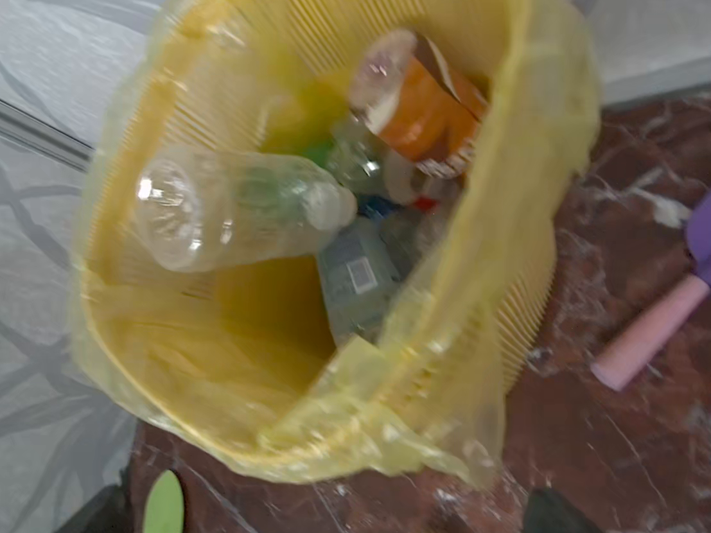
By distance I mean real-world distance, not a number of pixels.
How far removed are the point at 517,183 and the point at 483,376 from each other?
0.071 metres

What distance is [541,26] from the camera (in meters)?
0.154

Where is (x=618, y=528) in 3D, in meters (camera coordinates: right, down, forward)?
(0.200, 0.188, 0.353)

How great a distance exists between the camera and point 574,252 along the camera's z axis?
0.415 metres

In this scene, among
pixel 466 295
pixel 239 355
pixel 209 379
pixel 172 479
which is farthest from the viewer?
pixel 172 479

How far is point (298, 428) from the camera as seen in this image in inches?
6.18

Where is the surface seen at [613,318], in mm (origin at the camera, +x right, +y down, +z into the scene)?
(217, 41, 388)

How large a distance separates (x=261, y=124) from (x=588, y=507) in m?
0.389

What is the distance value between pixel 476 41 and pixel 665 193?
0.256m

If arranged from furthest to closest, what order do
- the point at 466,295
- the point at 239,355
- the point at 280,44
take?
1. the point at 280,44
2. the point at 239,355
3. the point at 466,295

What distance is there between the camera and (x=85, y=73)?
19.31 inches

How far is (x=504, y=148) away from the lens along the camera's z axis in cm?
14.8

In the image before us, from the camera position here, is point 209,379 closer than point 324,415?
No

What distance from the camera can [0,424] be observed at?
557mm

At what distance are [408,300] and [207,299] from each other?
0.717 ft

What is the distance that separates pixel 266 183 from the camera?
0.942ft

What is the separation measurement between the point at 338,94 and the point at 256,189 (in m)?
0.122

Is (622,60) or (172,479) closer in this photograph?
(622,60)

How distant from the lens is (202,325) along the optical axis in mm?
294

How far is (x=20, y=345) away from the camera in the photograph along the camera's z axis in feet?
1.909

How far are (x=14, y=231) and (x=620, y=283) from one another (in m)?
0.737

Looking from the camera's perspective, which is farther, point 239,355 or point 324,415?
point 239,355

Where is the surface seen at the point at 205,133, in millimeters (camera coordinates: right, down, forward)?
(-112, -92, 314)
